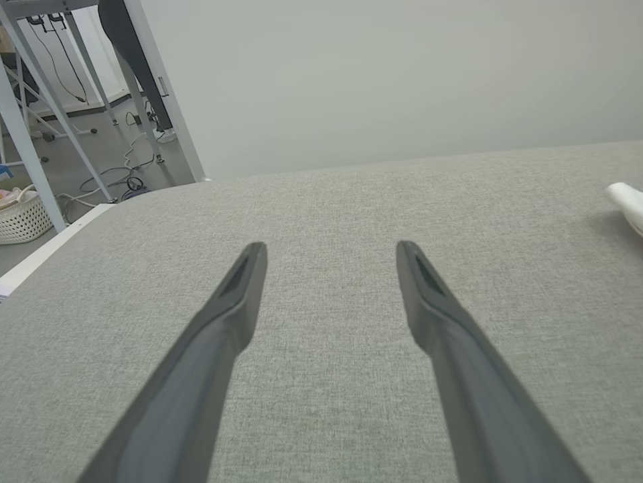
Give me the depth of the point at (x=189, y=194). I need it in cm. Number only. 41.0
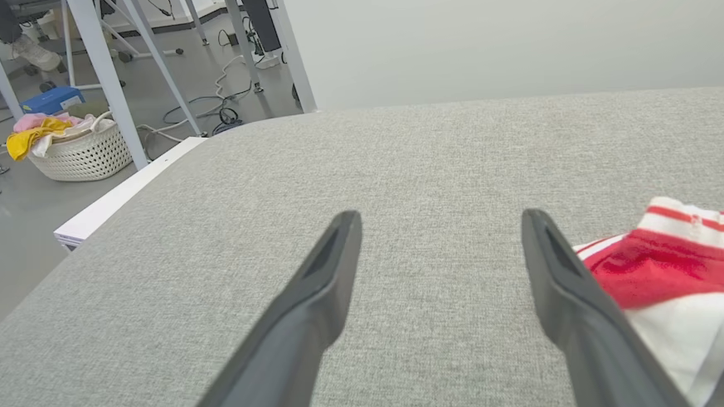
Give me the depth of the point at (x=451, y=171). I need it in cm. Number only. 29.6
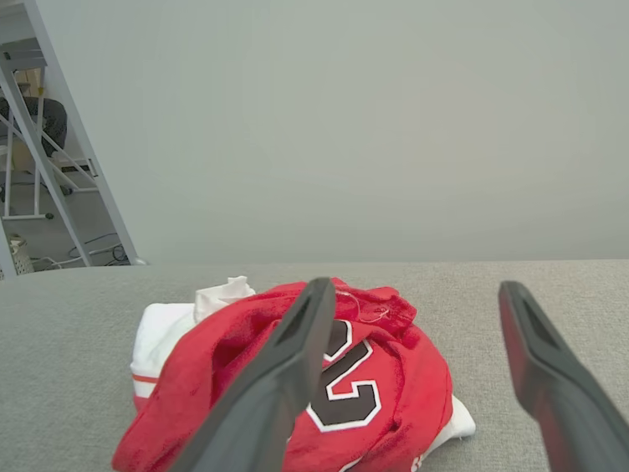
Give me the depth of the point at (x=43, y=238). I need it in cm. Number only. 210.7
